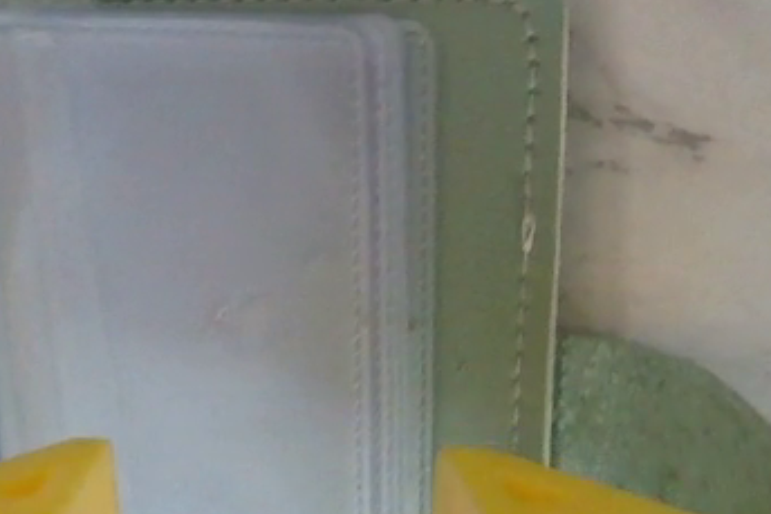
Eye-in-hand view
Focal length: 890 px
Prompt: Estimate the sideways and vertical offset of the card holder near column 198, row 200 from the gripper's line of sight. Report lengths in cm.
Response: left by 1.0 centimetres / up by 1.8 centimetres

Prompt: Is the gripper going to be short of the card holder near column 198, row 200 even after moving 2 centimetres in the direction it points? (yes/no)
Response: yes

